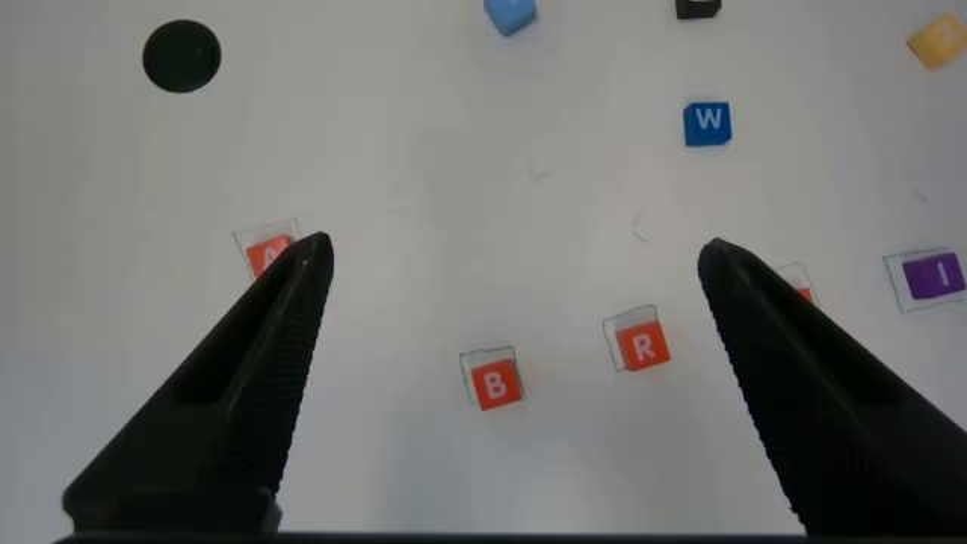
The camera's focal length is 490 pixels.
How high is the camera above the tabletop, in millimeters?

The camera is at 360 mm.

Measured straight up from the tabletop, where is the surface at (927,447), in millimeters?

It's 292 mm up.

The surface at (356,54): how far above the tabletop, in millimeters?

Its height is 0 mm.

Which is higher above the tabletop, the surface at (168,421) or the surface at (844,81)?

The surface at (168,421) is higher.

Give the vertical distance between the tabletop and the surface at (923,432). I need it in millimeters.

Its height is 291 mm.

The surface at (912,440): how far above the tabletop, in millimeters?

Its height is 292 mm.

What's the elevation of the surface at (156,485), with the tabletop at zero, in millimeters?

Its height is 294 mm.

